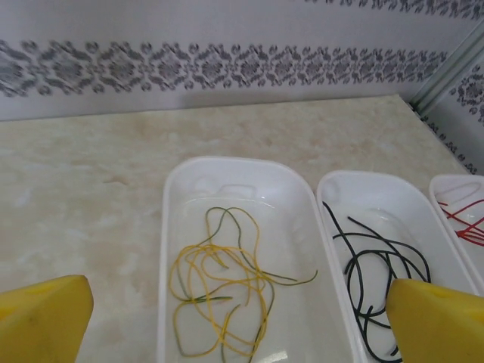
How far should I advance the hand so its fingertips are level with the white tray at x=308, y=329? Report lengths in millimetres.
approximately 139 mm
Give the lateral move that would center the gripper on the white tray at x=308, y=329. Report lengths in millimetres.
72 mm to the right
Please tell me if, in the camera image, the end effector must shift up or down to be aimed at the white tray at x=308, y=329.
down
